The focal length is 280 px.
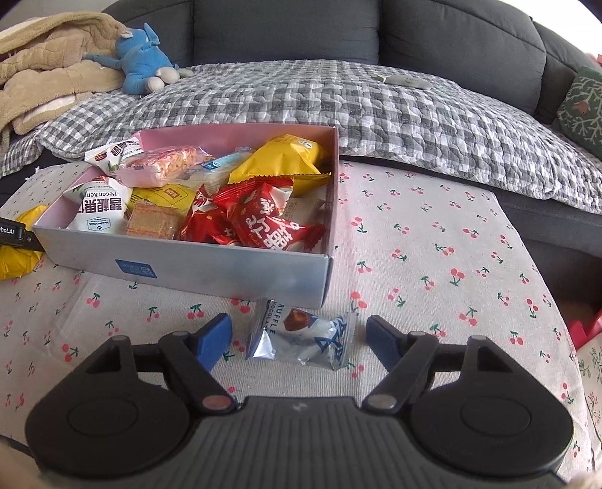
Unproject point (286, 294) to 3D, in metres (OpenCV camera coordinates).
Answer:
(-0.007, 0.022, 0.162)

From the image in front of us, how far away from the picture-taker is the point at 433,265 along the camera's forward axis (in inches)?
7.81

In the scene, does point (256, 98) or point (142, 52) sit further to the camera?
point (142, 52)

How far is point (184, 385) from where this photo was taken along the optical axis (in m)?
0.063

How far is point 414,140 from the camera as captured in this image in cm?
28.7

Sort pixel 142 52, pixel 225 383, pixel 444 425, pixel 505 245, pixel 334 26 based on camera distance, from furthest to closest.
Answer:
pixel 334 26 → pixel 142 52 → pixel 505 245 → pixel 225 383 → pixel 444 425

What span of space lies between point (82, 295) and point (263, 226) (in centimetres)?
15.5

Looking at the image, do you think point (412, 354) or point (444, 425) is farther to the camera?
point (412, 354)

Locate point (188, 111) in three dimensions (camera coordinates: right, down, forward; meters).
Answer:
(-0.153, -0.201, 0.332)

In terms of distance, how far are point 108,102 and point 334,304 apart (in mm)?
664

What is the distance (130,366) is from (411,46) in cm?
88.4

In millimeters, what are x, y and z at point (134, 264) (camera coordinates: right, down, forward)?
(-108, 6, 162)

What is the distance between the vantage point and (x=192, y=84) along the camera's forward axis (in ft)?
1.426

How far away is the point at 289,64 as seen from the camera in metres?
0.587

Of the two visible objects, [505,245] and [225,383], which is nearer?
[225,383]

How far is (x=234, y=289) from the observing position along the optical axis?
0.546 ft

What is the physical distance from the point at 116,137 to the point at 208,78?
29.0 centimetres

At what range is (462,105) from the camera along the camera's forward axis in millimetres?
314

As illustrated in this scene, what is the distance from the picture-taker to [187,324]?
0.524ft

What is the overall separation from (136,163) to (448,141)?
339 mm

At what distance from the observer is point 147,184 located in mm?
208

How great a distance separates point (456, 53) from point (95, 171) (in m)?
0.880

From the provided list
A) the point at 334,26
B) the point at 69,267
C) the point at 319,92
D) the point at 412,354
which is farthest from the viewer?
the point at 334,26
